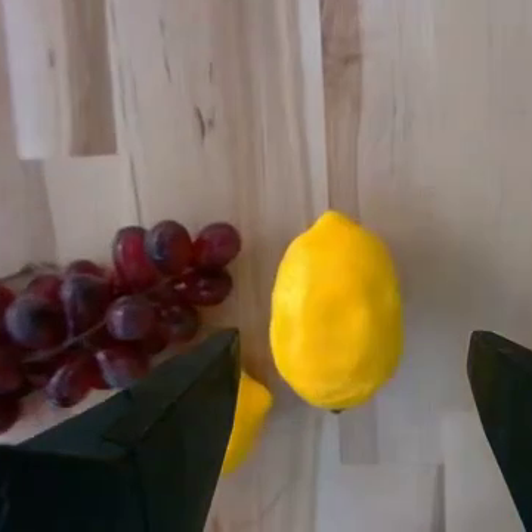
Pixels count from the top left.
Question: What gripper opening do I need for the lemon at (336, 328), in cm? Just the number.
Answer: 4

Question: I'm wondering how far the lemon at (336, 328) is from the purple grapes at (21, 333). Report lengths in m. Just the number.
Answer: 0.11

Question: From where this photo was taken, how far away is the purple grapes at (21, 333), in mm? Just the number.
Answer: 167

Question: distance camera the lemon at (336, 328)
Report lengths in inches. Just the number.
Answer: 6

